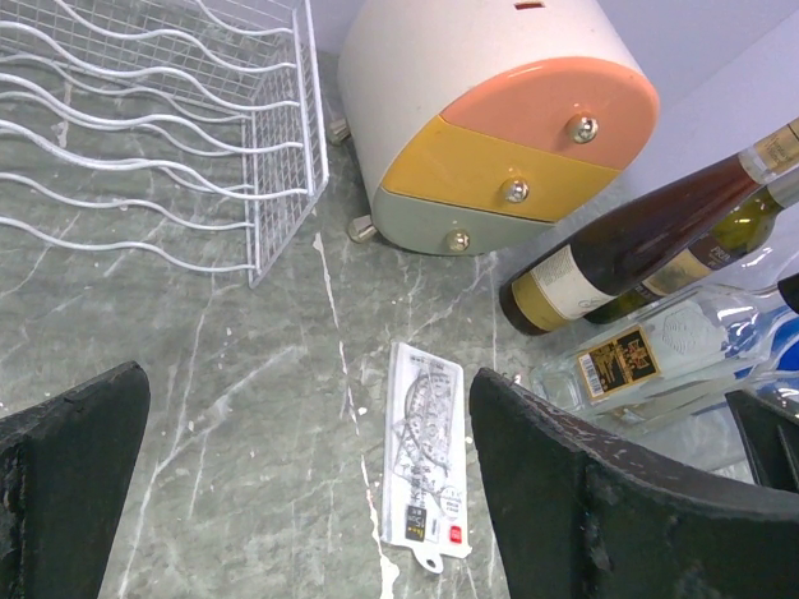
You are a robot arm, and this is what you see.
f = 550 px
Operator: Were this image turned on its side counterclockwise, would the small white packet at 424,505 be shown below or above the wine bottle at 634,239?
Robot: below
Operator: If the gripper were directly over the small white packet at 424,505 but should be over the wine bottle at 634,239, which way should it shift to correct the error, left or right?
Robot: right
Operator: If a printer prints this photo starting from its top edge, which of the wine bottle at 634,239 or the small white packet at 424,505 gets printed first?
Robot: the wine bottle
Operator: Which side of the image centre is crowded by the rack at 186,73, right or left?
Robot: left
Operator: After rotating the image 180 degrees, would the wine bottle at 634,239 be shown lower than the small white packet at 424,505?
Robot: yes
